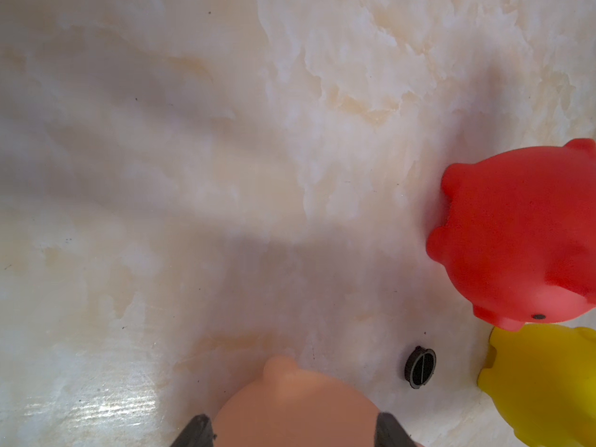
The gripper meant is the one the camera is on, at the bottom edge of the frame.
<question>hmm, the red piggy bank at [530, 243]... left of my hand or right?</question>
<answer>right</answer>
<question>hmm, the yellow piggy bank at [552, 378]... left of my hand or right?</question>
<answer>right</answer>
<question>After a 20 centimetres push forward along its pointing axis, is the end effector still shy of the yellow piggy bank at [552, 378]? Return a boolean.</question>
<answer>false</answer>
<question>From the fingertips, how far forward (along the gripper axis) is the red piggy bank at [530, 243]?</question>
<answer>11.0 centimetres</answer>
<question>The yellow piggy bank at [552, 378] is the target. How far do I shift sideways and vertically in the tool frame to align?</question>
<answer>24.4 centimetres to the right; 14.2 centimetres down</answer>
